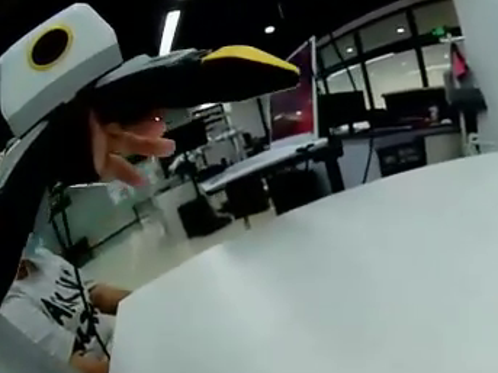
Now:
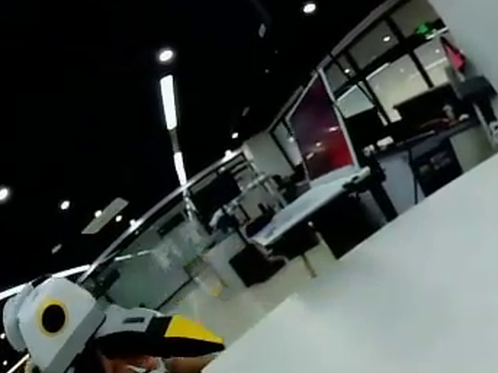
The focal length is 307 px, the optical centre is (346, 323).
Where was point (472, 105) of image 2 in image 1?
[458, 112]
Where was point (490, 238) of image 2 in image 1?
[420, 225]
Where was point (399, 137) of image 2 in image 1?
[376, 124]
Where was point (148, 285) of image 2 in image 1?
[94, 218]
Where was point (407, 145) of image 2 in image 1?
[380, 134]
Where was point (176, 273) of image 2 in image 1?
[124, 211]
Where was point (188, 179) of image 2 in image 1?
hidden
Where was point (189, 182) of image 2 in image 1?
hidden
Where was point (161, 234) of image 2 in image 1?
hidden
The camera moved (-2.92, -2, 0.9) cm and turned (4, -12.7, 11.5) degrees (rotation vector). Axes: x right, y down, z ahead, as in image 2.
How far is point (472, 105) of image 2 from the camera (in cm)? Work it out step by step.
Match in image 1: (458, 112)
Lens distortion: too large to triangulate
Estimated depth ≈ 163.8 cm
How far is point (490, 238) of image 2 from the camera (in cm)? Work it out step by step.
Match in image 1: (420, 225)
Lens distortion: too large to triangulate
Estimated depth ≈ 34.8 cm
